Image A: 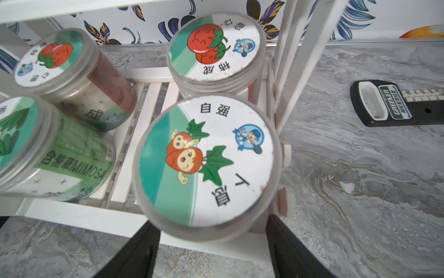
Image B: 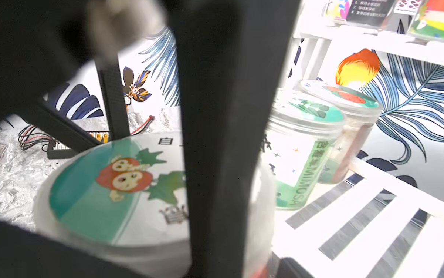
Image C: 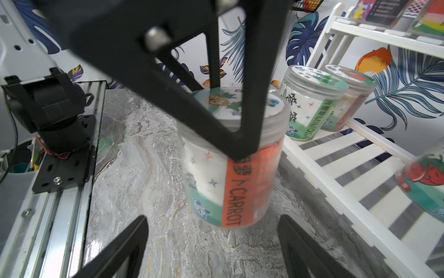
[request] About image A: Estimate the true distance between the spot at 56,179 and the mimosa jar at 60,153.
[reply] 2.5 cm
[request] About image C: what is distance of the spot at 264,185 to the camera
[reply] 10.8 cm
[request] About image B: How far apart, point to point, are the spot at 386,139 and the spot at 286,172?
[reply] 45.1 cm
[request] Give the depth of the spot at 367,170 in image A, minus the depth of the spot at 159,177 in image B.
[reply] 19.3 cm
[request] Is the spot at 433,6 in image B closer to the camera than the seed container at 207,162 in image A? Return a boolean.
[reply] false
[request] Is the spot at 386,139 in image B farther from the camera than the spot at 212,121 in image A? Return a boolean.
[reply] true
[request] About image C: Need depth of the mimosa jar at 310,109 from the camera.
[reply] 21.8 cm
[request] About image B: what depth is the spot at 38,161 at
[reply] 37.9 cm
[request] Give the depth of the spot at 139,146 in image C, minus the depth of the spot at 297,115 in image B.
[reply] 14.5 cm
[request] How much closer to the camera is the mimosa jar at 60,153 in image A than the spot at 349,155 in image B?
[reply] 16.2 cm
